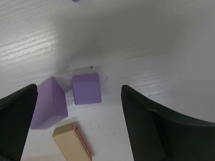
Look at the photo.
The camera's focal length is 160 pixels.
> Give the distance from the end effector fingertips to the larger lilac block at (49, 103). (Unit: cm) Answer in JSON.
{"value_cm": 3.5}
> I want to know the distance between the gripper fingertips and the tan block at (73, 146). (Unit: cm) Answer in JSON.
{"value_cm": 9.1}
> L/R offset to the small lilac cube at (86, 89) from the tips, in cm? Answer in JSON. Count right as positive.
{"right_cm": 0.8}
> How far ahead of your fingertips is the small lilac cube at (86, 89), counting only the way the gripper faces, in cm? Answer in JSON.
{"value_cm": 1.2}
